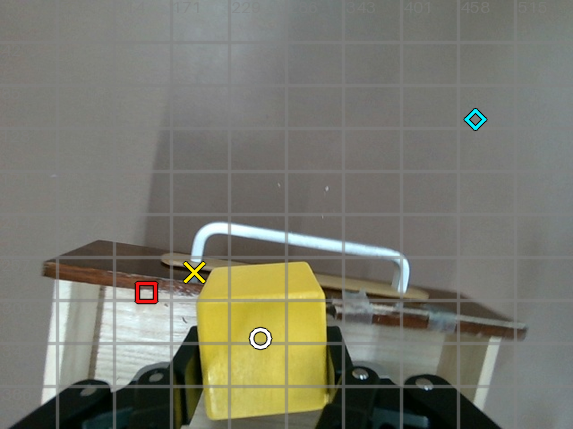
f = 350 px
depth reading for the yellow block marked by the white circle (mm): 132
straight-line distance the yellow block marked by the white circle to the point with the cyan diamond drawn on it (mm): 397
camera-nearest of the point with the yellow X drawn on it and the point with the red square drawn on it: point with the yellow X drawn on it
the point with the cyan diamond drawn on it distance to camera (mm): 409
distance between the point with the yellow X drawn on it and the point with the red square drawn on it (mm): 67
